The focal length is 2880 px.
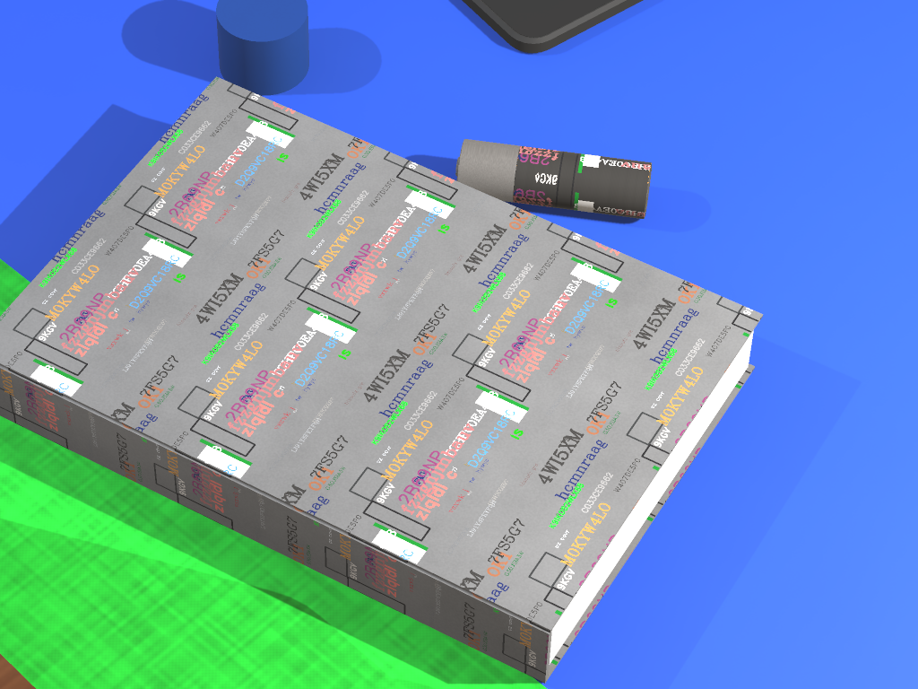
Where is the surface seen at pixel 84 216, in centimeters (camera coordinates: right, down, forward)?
(-13.8, -4.7, 105.9)

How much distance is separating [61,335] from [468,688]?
7.38 inches

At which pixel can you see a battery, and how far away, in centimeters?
(556, 178), 105.1 centimeters

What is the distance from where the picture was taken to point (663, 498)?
38.51 inches

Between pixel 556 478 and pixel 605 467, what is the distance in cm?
1.7

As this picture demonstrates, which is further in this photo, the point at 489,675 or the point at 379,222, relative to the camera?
the point at 379,222

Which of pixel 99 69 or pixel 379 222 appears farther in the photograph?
pixel 99 69

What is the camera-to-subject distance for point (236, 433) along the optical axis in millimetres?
956

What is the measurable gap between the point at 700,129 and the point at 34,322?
0.271m

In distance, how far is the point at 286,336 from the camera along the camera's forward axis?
3.227 feet

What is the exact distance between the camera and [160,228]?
1.015m

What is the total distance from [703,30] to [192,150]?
218 millimetres

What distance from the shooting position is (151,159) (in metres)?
1.036

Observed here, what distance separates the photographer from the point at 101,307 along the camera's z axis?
0.990 m

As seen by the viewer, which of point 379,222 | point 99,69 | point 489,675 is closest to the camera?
point 489,675

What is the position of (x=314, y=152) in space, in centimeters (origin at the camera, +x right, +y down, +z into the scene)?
(-5.2, -6.9, 104.0)

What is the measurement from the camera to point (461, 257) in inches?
39.71

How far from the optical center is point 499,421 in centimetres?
96.2
